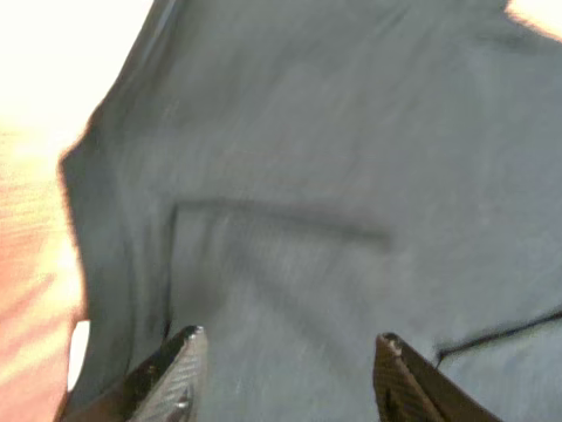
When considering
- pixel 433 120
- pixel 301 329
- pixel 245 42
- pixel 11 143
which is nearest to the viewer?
pixel 11 143

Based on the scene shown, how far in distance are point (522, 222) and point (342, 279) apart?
0.170 m

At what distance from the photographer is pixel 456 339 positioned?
26.7cm

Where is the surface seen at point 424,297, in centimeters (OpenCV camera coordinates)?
(9.7, 5.8, 25.3)

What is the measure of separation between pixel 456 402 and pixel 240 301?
151mm

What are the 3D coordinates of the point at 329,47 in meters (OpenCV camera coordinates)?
(0.028, -0.093, 0.215)

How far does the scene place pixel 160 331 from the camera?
7.33 inches

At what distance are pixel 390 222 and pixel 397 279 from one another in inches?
1.49

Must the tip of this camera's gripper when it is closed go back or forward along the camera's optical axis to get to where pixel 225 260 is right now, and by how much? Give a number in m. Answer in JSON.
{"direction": "forward", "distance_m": 0.102}

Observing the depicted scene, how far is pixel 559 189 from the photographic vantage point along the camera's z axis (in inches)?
12.13

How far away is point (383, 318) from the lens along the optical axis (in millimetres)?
240

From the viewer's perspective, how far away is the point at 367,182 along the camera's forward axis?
230 mm

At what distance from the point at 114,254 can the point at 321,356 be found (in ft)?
0.421

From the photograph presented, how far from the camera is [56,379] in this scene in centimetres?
16.8

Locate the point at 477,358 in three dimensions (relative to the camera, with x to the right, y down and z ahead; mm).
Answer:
(147, 110, 277)

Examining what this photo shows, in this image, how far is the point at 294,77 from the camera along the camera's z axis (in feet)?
0.681

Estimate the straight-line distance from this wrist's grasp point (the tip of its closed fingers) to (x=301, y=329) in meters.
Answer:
0.126

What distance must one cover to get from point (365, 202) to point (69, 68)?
0.545ft

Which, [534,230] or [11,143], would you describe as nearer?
[11,143]

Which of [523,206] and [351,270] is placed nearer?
[351,270]

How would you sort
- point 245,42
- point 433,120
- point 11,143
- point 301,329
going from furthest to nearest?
point 433,120
point 301,329
point 245,42
point 11,143

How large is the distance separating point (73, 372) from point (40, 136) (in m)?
0.104

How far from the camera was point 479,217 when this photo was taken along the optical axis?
27.1 centimetres

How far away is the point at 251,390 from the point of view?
206 mm

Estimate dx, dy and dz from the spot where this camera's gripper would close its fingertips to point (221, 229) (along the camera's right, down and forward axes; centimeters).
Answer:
(-3.2, -2.5, 10.0)

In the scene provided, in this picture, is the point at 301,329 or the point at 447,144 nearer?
the point at 301,329

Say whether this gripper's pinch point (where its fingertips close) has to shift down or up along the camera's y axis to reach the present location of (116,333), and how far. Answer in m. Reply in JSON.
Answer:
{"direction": "down", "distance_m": 0.023}
